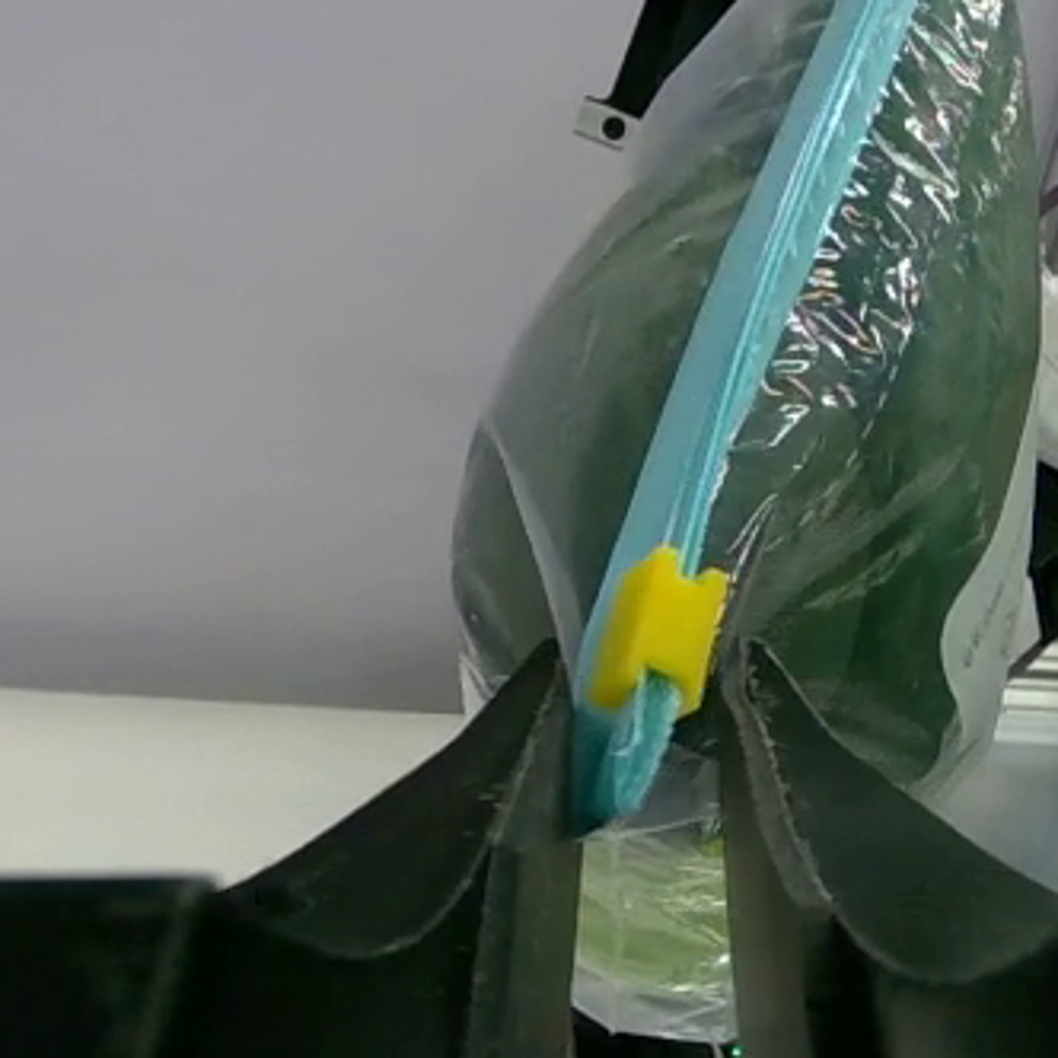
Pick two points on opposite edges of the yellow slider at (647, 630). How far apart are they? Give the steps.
True size ≈ 1.2 cm
Opposite edges: (606, 620), (711, 646)
Apparent size = √((711 − 606)² + (646 − 620)²) = 108 px
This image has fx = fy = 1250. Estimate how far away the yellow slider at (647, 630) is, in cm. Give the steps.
Distance from the camera = focal length × true size / apparent size = 1250 × 1.2 / 108 = 13.9 cm
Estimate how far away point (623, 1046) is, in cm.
60.3
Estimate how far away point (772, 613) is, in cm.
16.5
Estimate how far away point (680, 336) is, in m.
0.162
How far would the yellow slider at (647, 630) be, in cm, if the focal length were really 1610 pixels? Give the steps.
Distance from the camera = focal length × true size / apparent size = 1610 × 1.2 / 108 = 17.9 cm
